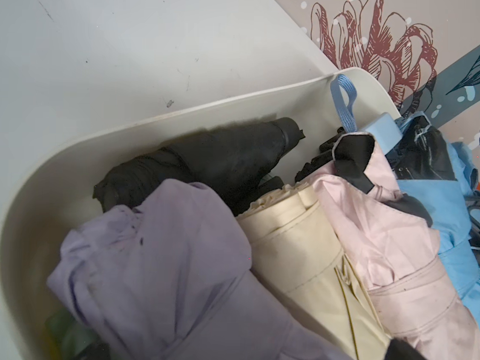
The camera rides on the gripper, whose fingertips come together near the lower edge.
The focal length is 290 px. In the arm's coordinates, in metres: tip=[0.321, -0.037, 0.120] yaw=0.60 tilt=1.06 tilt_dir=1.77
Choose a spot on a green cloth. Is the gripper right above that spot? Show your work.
Green cloth: at (70, 336)
Going straight down, the gripper lands at: (232, 352)
Offset right in the picture ≈ -0.047 m
Offset up in the picture ≈ 0.006 m
Picture right, in the arm's axes = (cos(yaw), sin(yaw)) = (cos(0.60), sin(0.60)) = (0.825, 0.565)
Picture up, in the arm's axes = (-sin(yaw), cos(yaw)) = (-0.565, 0.825)
Move = offset right × picture right + offset up × picture up = -0.047 × (0.825, 0.565) + 0.006 × (-0.565, 0.825) = (-0.042, -0.022) m
Goal = tip + move = (0.321, -0.037) + (-0.042, -0.022) = (0.279, -0.059) m
Distance to move = √((-0.042)² + (-0.022)²) = 0.047 m
Lined up (within 0.02 m)? 0.047 ≥ 0.02, so no
